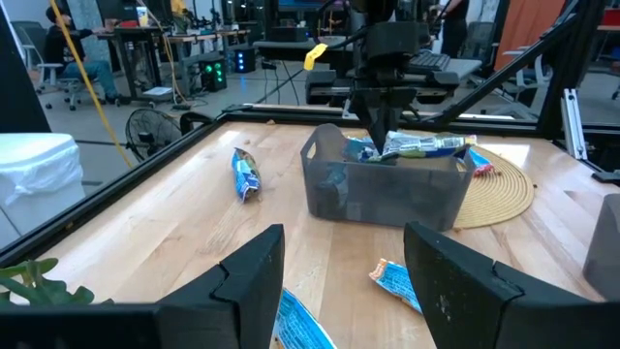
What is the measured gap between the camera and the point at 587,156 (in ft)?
1.92

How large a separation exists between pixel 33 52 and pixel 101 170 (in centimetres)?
274.4

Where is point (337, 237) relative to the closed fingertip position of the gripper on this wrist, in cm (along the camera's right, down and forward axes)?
(1.9, 5.1, 25.9)

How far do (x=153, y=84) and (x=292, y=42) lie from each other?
11.169ft

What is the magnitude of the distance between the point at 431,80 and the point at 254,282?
0.37 metres

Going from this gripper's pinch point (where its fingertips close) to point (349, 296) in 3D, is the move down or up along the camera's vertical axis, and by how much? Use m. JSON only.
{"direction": "down", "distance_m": 0.092}

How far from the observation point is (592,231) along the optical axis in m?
0.38

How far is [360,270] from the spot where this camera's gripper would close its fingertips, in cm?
22.8

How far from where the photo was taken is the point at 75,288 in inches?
11.68

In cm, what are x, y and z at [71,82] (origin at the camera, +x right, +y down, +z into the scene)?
(-303.6, -118.5, 390.0)

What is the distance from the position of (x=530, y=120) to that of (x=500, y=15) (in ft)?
15.21

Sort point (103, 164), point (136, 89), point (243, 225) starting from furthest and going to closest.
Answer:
point (136, 89), point (103, 164), point (243, 225)

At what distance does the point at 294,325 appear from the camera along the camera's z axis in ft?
0.74

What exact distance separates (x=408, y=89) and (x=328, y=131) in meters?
0.13

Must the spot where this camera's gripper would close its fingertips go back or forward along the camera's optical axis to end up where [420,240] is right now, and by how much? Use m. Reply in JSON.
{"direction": "back", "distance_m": 0.019}

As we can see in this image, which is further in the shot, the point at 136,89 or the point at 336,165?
the point at 136,89

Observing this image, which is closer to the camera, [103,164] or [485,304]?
[485,304]

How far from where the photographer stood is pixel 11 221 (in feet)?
4.24

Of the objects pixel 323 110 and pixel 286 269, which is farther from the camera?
pixel 323 110

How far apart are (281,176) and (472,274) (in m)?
0.45

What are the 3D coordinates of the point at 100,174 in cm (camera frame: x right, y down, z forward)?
(-169.5, -2.5, 248.2)

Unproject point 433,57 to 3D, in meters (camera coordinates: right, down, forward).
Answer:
(0.454, -0.447, 1.169)

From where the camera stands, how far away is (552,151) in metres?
0.60

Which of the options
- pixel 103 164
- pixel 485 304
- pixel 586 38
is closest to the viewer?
pixel 485 304

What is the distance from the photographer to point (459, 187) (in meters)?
0.33

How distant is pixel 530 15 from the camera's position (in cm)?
349.8

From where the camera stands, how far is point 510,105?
11.519 ft
